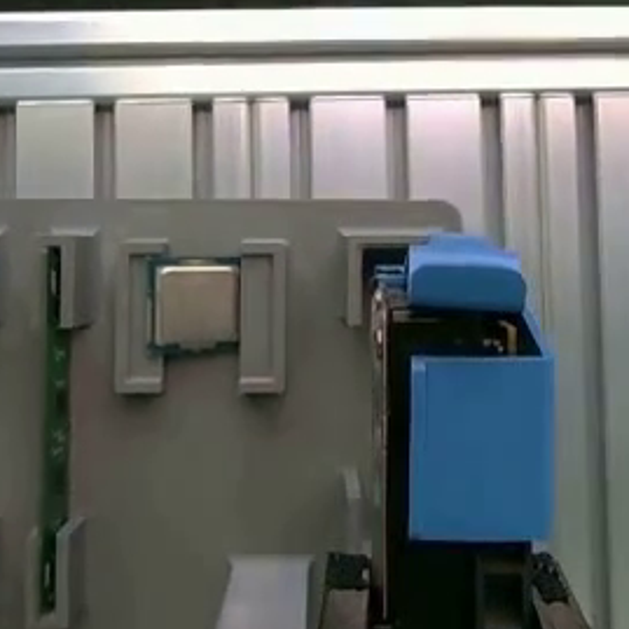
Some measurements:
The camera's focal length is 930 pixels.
[request] I need the width of the processor located at (197, 307). Tell me briefly.
[reply] Looks like 0.032 m.
[request] Between the holder located at (206, 557) and the disk located at (473, 426), which is at greater depth? Tell me briefly.
[reply] The holder lies farther out.
[request] Can you estimate how far the memory stick located at (57, 417) is from the processor located at (197, 307)? Tell me briefly.
[reply] I get 0.065 m.
[request] how far away is the disk located at (473, 426) from the holder located at (206, 557)
Tell me briefly.
[reply] Somewhere around 0.274 m.
